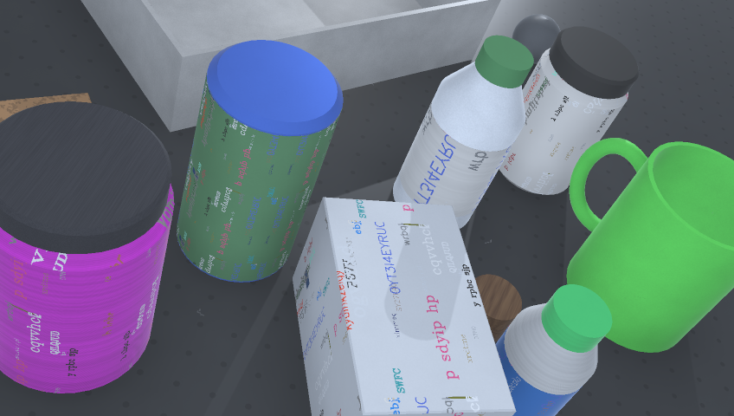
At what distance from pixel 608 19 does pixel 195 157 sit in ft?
1.665

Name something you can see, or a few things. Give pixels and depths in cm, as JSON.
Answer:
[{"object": "jar", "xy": [569, 107], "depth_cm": 52.2}, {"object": "bottle", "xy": [553, 349], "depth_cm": 39.0}, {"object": "ball", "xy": [536, 34], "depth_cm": 66.3}]

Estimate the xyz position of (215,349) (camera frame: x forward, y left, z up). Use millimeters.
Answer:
(428, 78, -73)

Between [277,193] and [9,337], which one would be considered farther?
[277,193]

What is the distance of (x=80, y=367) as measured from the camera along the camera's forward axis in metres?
0.369

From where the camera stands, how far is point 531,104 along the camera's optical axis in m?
0.542

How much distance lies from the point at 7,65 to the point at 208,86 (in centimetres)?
20.5

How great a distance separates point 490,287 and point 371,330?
125 millimetres

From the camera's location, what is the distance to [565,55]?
513 millimetres

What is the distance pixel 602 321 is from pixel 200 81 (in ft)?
0.895

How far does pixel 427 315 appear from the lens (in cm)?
39.1

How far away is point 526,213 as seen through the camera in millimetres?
568

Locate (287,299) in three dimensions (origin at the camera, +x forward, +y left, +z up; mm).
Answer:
(462, 44, -51)

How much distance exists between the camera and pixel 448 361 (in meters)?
0.376

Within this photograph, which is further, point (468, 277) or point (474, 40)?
point (474, 40)

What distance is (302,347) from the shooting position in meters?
0.443

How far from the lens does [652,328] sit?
496 mm

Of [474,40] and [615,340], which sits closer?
[615,340]
